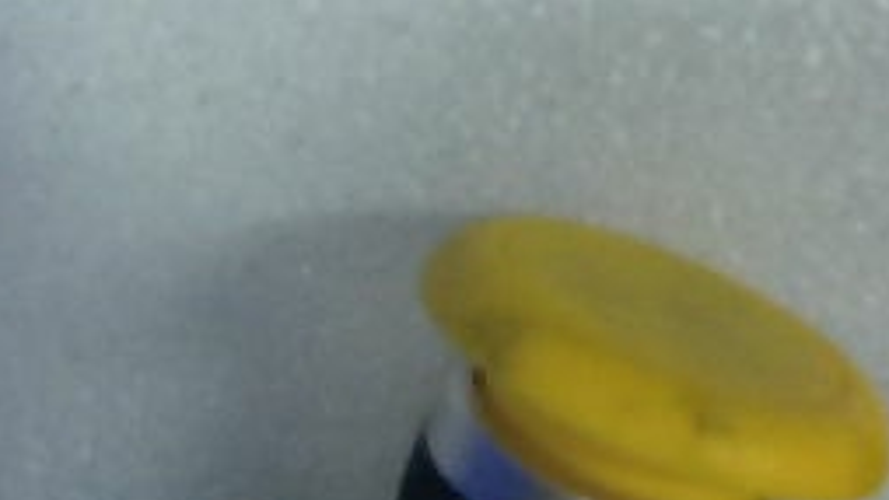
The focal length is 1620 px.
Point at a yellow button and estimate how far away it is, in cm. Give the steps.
Pixel: (645, 379)
Endpoints: (425, 288), (879, 482)
Span in pixels = sqrt((879 - 425)^2 + (482 - 288)^2) = 494 px
Physical span ≈ 4.0 cm
Distance = focal length * physical span / span in pixels = 1620 * 4.0 / 494 = 13.1 cm
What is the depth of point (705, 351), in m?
0.134
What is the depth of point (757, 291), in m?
0.152
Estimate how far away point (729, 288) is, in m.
0.148
